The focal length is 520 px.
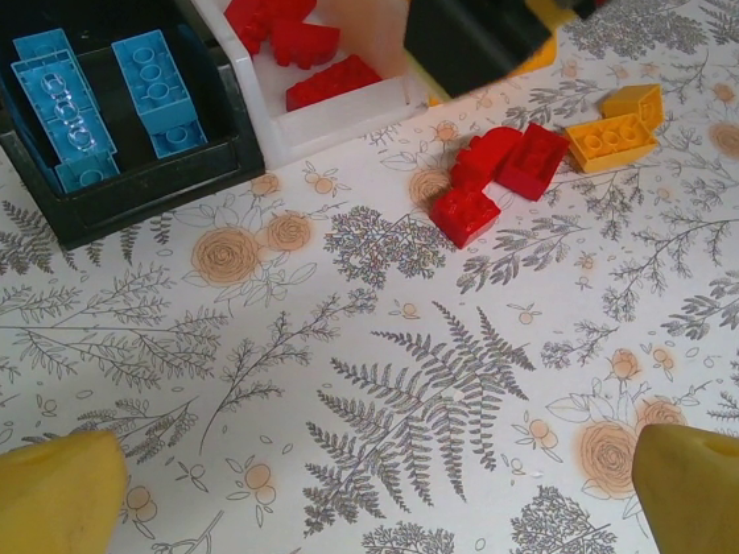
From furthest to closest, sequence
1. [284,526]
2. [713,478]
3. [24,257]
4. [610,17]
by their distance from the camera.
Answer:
[610,17], [24,257], [284,526], [713,478]

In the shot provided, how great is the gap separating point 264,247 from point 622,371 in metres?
0.232

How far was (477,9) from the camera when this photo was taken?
212 mm

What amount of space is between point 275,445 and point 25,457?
19.8 cm

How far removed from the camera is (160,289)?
0.983 ft

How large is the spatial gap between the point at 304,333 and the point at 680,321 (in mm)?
243

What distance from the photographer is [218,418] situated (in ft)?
0.896

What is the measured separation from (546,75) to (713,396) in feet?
0.885

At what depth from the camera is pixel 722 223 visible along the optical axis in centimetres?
37.4

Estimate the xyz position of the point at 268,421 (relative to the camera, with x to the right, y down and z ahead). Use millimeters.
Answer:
(-54, 77, 276)

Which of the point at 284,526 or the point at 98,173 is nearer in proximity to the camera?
the point at 284,526

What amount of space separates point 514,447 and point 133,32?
382 millimetres

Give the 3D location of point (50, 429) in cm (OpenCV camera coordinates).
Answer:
(-16.2, 7.7, 26.1)

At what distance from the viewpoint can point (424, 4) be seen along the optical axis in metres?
0.219

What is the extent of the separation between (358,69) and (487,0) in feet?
0.559

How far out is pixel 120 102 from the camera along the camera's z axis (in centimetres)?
35.0

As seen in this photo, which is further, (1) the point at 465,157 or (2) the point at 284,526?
(1) the point at 465,157

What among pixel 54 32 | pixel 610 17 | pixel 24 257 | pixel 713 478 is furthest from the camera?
pixel 610 17

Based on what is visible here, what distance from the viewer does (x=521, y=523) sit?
26.9 centimetres

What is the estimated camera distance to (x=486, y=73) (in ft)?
0.726

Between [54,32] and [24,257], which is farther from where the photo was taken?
[54,32]

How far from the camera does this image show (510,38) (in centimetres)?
21.1

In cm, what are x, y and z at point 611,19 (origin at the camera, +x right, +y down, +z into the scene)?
(22.3, -23.8, 46.4)
